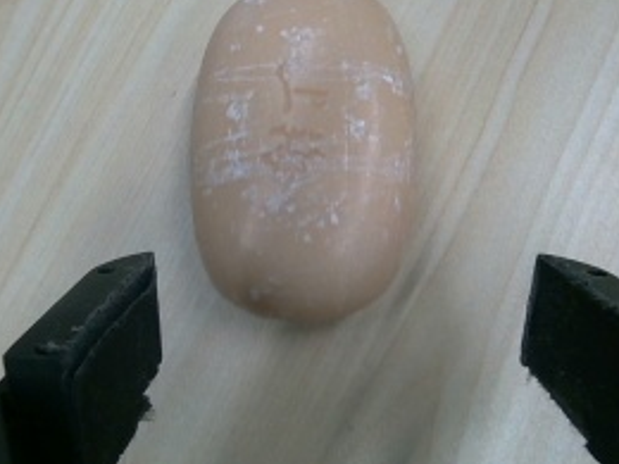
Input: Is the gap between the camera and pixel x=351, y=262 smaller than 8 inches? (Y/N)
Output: Y.
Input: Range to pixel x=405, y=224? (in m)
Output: Roughly 0.126 metres from the viewpoint.
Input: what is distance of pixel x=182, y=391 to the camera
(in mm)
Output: Roughly 141 millimetres.
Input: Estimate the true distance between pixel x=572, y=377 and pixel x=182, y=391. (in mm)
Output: approx 99 millimetres
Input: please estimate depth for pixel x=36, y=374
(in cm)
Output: Depth: 6.3 centimetres.
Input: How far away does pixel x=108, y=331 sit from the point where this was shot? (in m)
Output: I'd say 0.074 metres.
